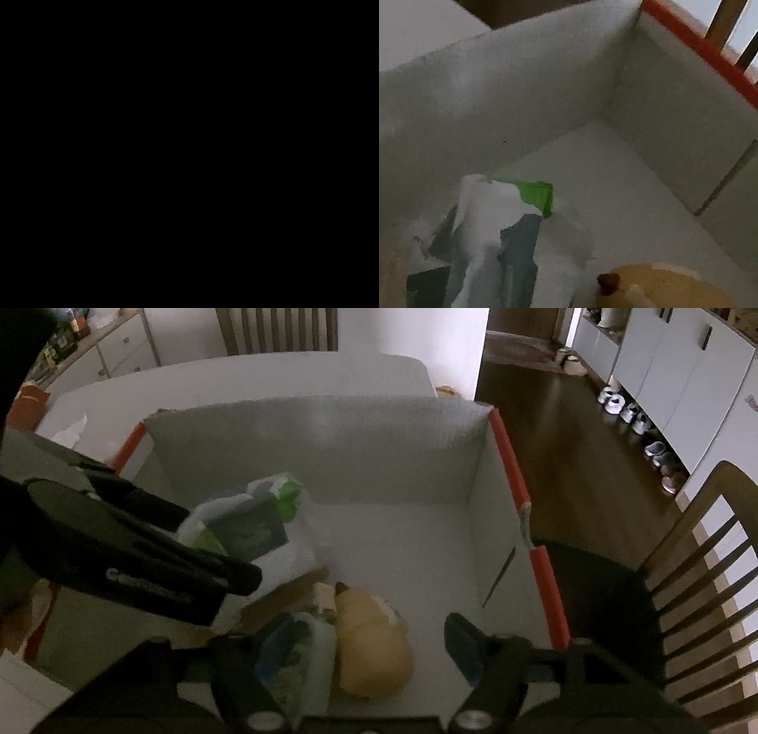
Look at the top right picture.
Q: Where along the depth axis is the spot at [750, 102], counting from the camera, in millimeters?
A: Depth: 225 mm.
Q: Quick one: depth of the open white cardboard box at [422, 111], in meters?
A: Maybe 0.190 m.
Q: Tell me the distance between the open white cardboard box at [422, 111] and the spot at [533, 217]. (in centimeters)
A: 7.3 cm or so.
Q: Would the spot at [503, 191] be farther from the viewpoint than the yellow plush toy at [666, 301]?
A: no
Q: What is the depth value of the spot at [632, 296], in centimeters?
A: That's 20.1 cm.
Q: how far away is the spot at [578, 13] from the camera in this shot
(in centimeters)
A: The spot at [578, 13] sits about 22.2 cm away.
